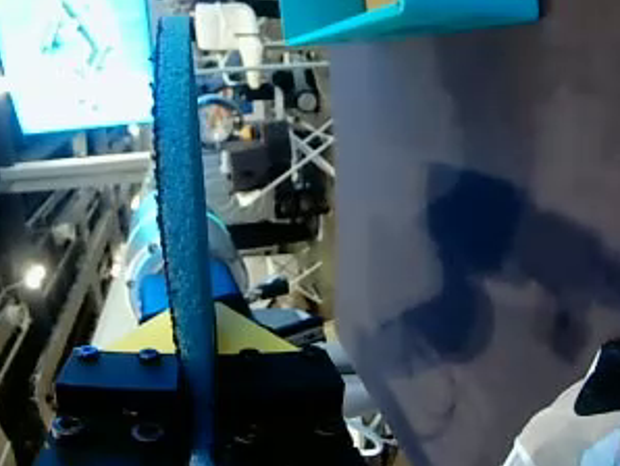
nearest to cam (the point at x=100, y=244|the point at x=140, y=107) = The point at x=140, y=107.
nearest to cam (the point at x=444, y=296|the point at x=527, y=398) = The point at x=527, y=398.
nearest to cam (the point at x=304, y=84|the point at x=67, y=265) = The point at x=304, y=84.
